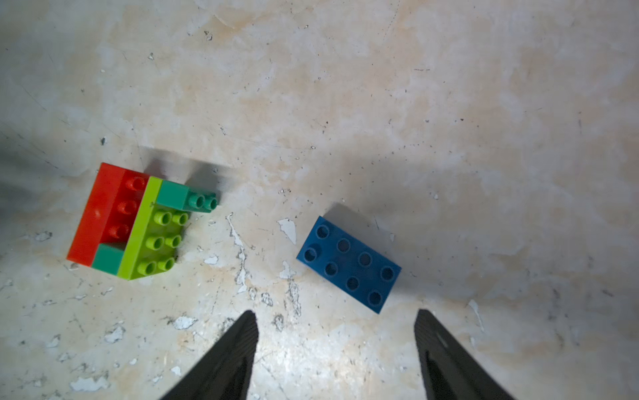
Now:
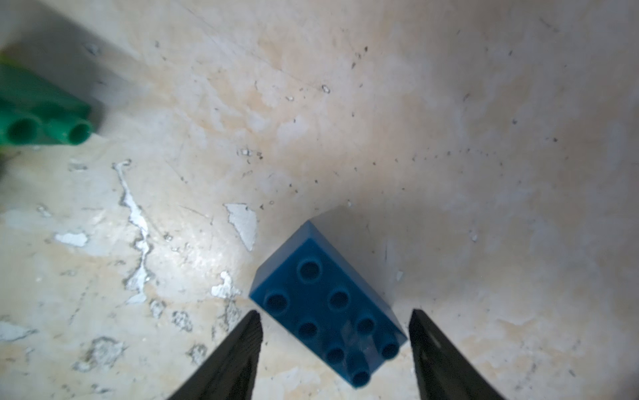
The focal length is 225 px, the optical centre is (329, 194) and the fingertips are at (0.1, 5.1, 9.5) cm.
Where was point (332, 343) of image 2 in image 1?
[348, 275]
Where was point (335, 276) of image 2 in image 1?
[338, 233]
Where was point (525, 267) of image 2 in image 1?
[490, 206]
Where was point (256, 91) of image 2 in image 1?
[281, 161]
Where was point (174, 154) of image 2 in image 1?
[250, 203]
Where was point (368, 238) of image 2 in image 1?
[362, 217]
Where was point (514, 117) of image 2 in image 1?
[425, 119]
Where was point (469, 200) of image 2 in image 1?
[419, 174]
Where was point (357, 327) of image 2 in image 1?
[360, 261]
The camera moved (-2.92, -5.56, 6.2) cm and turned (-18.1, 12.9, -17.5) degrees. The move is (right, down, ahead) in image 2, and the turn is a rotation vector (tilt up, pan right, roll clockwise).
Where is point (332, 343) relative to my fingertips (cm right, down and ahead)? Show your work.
Same point in image 1: (348, 275)
Lens distortion: small
With the camera's turn undone = (348, 275) rotated by (18.1, -12.9, 17.5) degrees = (284, 196)
Disparity in y = 196 − 343 = -147 px
Pixels from centre = 196 − 194 = 2 px
Depth = (focal length × move down − pixels from centre × move ahead) ÷ disparity = (225 × (-5.56) − 2 × 6.2) ÷ (-147) = (-1251 − 12.4) ÷ (-147) = -1263.4 ÷ (-147) = 8.6 cm
Right of the camera ≈ 0.1 cm
Down from the camera ≈ 5.3 cm
Offset = (right, down, depth) − fingertips = (0.1, 5.3, 8.6) − (0.1, 5.1, 9.5) = (0.0, 0.2, -0.9) cm
Between the fingers? yes
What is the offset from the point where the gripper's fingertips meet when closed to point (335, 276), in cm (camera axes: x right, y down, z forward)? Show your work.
Same point in image 1: (338, 233)
Lens distortion: small
With the camera's turn undone = (338, 233) rotated by (18.1, -12.9, 17.5) degrees = (286, 155)
Disparity in y = 155 − 276 = -121 px
Pixels from centre = 155 − 194 = -39 px
Depth = (focal length × move down − pixels from centre × move ahead) ÷ disparity = (225 × (-5.56) − (-39) × 6.2) ÷ (-121) = (-1251 − (-241.8)) ÷ (-121) = -1009.2 ÷ (-121) = 8.3 cm
Right of the camera ≈ 0.2 cm
Down from the camera ≈ 2.8 cm
Offset = (right, down, depth) − fingertips = (0.2, 2.8, 8.3) − (0.1, 5.1, 9.5) = (0.1, -2.3, -1.2) cm
Between the fingers? no
